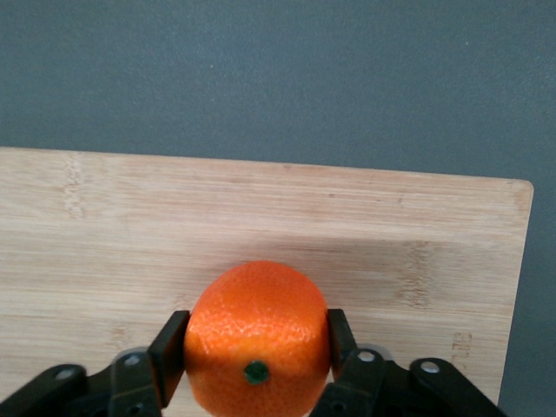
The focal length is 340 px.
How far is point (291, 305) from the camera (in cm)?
13.4
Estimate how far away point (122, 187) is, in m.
0.176
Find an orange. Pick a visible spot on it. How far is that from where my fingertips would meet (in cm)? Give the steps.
Where the fingertips would meet: pixel (259, 339), depth: about 16.4 cm
Orange: pixel (257, 349), depth: about 12.4 cm
Ahead = object depth - fingertip depth = 12.4 - 16.4 = -4.0 cm
Right of the fingertips: about 0.2 cm
Down from the fingertips: about -1.1 cm
Distance = sqrt(ahead^2 + right^2 + down^2) = sqrt((-4.0)^2 + 0.2^2 + (-1.1)^2) = 4.2 cm
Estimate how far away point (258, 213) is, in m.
0.176
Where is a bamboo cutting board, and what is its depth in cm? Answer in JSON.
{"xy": [115, 241], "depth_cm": 18.0}
